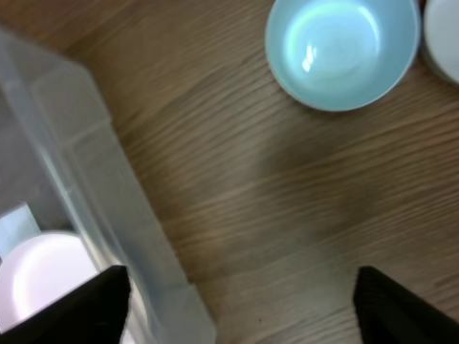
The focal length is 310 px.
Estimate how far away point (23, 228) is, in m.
0.376
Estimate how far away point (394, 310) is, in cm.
7.1
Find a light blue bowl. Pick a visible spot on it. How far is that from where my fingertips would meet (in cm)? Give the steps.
Where the fingertips would meet: at (236, 284), depth ~ 9.5 cm
Light blue bowl: at (342, 42), depth ~ 29.3 cm
Ahead = object depth - fingertip depth = 29.3 - 9.5 = 19.8 cm
Right of the fingertips ~ 10.0 cm
Down from the fingertips ~ -15.7 cm
Distance = sqrt(ahead**2 + right**2 + down**2) = sqrt(19.8**2 + 10.0**2 + (-15.7)**2) = 27.2 cm
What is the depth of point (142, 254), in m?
0.347
